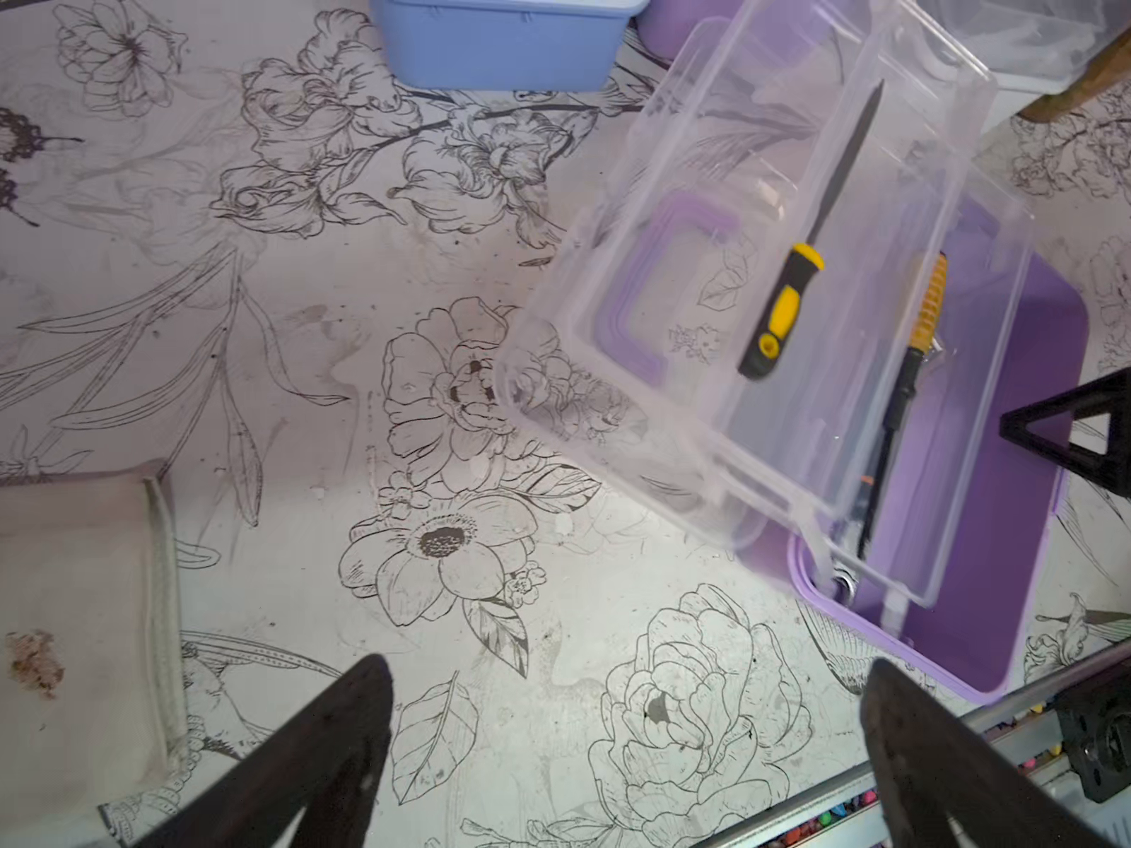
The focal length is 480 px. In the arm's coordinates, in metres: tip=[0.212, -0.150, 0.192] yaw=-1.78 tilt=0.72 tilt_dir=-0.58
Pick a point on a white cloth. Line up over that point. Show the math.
White cloth: pixel (69, 610)
Going straight down, the gripper lands at: (536, 576)
Gap right in the picture ≈ -0.199 m
Gap up in the picture ≈ -0.005 m
Picture right, in the arm's axes = (cos(yaw), sin(yaw)) = (cos(-1.78), sin(-1.78)) = (-0.208, -0.978)
Picture up, in the arm's axes = (-sin(yaw), cos(yaw)) = (0.978, -0.208)
Move = gap right × picture right + gap up × picture up = -0.199 × (-0.208, -0.978) + (-0.005) × (0.978, -0.208) = (0.037, 0.196) m
New position = tip + move = (0.212, -0.150) + (0.037, 0.196) = (0.249, 0.046) m
Length of the move = √(0.037² + 0.196²) = 0.199 m
Lined up before the move (within 0.02 m)? 0.199 ≥ 0.02, so no
